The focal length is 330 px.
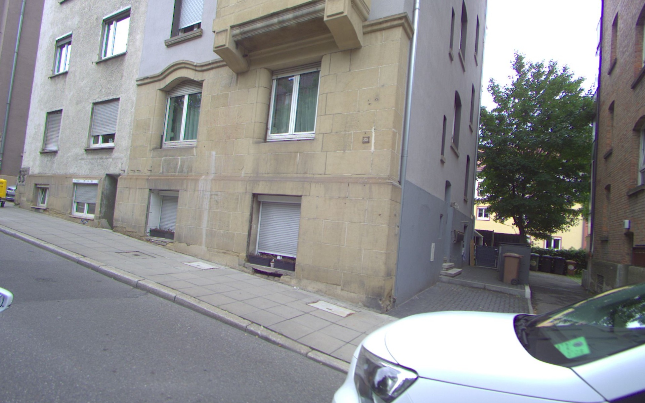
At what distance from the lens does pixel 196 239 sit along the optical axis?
343 inches

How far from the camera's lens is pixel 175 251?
29.7 feet

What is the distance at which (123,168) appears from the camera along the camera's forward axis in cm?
1083

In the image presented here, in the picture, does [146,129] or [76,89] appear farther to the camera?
[76,89]

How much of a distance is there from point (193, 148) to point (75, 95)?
25.5 ft

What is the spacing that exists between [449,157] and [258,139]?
6529 mm

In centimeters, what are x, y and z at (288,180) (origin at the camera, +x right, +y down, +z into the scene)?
(-79, -64, 733)

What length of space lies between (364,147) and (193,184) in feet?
16.3

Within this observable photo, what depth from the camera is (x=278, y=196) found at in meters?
7.70

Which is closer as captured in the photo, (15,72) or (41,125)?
(41,125)

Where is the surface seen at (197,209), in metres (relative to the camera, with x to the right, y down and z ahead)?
(-3.35, -0.04, 8.77)

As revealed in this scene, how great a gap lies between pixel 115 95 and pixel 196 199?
5.95m

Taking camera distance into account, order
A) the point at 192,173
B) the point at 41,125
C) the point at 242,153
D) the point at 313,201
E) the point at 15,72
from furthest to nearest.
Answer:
the point at 15,72
the point at 41,125
the point at 192,173
the point at 242,153
the point at 313,201

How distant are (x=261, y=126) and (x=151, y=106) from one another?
4.65 metres

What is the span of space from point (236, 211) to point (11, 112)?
63.2 feet

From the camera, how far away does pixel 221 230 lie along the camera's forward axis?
822 cm

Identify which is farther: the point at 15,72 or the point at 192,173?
the point at 15,72

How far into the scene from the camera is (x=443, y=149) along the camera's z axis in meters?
10.4

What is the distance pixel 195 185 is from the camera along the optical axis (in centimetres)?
887

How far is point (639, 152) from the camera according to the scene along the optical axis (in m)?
9.97

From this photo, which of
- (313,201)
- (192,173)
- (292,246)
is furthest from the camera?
(192,173)

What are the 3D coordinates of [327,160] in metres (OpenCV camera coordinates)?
(0.06, -1.01, 6.96)

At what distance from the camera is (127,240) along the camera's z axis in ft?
31.5
